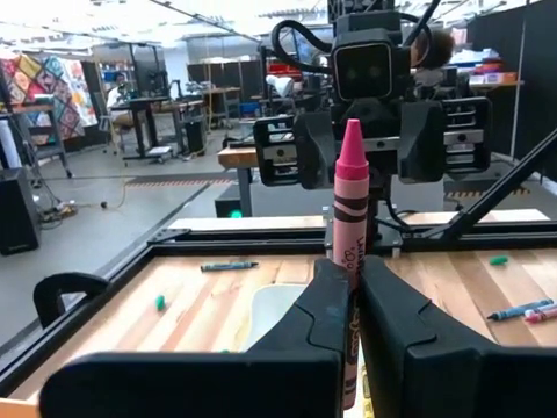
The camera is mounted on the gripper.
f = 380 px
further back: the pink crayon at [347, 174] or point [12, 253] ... point [12, 253]
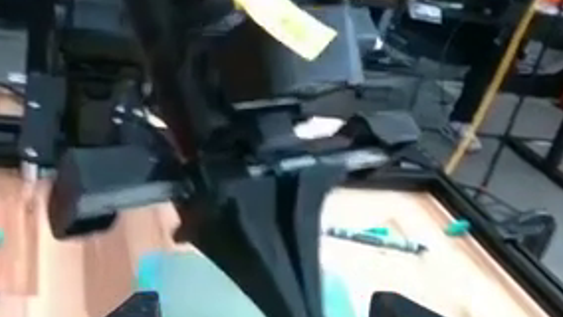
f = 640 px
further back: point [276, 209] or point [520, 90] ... point [520, 90]
